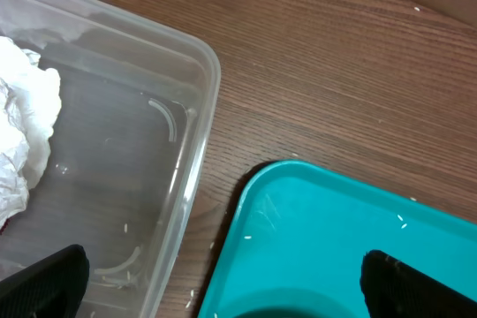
How far is the white tissue @ (0,93) from the fingertips, broken down into sideways, up-down and forward-back? Reply in plain English. About 0.146 m to the left, 0.030 m up and 0.113 m forward.
So how far away from us is the teal tray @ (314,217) in this picture? Tell me briefly. Roughly 0.261 m.
Sideways, where's the teal tray compared to the fingertips? Tell me briefly. From here, 0.081 m to the right.
